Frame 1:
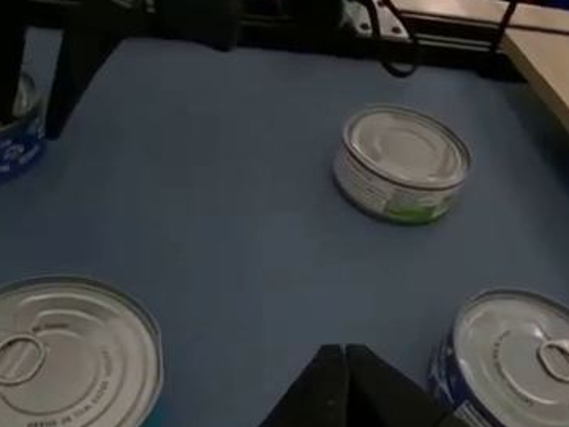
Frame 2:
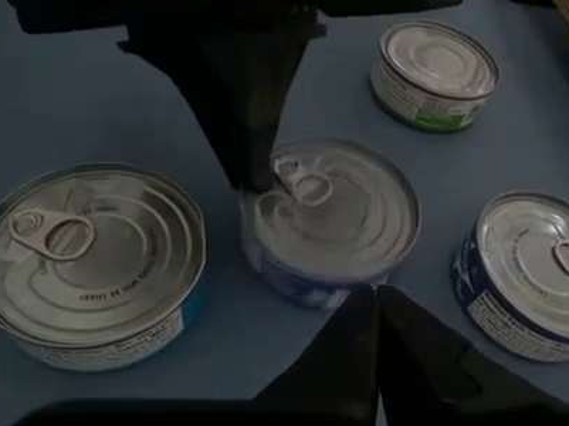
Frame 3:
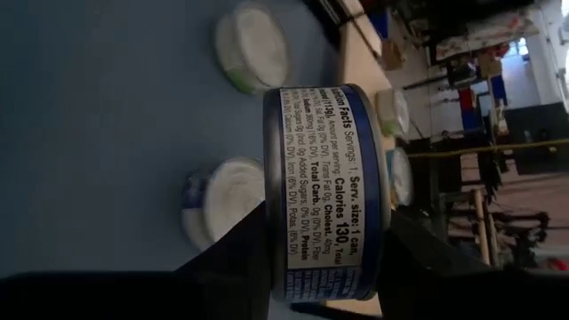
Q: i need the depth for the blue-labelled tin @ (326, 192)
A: That's 80 mm.
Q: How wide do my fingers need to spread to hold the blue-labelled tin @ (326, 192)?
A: I'd say 34 mm.
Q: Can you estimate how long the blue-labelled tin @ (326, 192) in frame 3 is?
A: 68 mm end to end.
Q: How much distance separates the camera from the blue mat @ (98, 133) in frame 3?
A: The depth is 184 mm.
